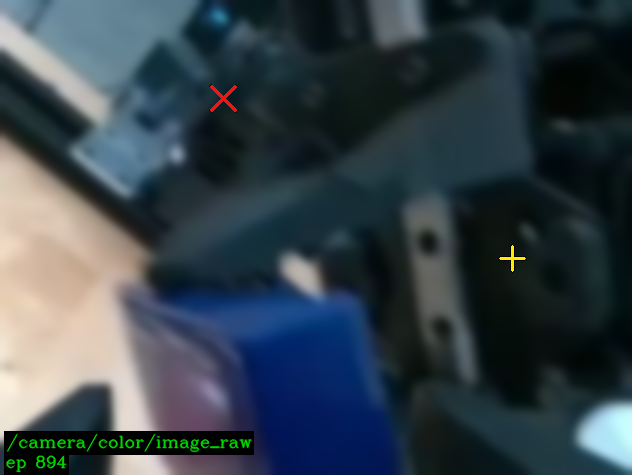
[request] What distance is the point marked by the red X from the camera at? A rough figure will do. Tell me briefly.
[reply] Approximately 535 mm.
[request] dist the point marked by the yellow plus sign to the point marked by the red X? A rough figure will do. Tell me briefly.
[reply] Around 383 mm.
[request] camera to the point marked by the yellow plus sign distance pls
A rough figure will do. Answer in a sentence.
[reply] I'd estimate 180 mm.
